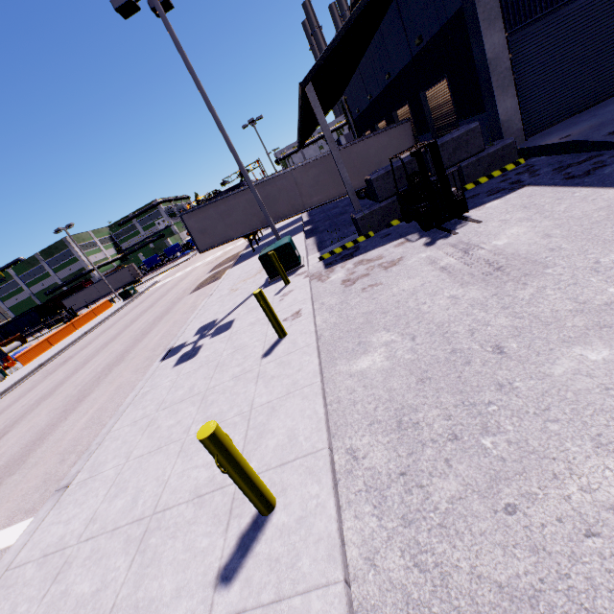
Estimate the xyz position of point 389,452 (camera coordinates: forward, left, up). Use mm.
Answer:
(3350, -905, -1586)

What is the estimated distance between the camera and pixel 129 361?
40.0 feet

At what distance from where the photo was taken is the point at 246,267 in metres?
17.1

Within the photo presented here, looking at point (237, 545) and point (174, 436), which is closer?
point (237, 545)

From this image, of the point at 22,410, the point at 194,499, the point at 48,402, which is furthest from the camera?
the point at 22,410

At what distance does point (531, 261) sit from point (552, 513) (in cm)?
425

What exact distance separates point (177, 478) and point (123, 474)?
4.65 ft

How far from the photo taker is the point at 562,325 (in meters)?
3.76

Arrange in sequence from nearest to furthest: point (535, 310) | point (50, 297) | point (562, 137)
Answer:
point (535, 310)
point (562, 137)
point (50, 297)

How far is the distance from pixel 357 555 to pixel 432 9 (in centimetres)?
1736

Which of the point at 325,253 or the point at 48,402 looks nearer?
the point at 325,253

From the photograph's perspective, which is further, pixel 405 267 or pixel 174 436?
pixel 405 267

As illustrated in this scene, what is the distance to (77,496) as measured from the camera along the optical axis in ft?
16.8

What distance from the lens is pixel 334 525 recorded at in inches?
110

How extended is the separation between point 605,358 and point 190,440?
18.2 ft

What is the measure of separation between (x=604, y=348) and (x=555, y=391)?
78 centimetres

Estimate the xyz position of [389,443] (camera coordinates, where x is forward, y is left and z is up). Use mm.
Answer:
(3449, -922, -1536)

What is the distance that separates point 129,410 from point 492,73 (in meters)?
15.1

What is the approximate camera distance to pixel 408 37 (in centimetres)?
1462

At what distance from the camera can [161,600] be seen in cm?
294

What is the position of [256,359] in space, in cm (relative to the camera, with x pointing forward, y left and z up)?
(650, 107, -111)

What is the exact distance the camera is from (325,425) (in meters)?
3.93

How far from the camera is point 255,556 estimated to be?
2.88 m
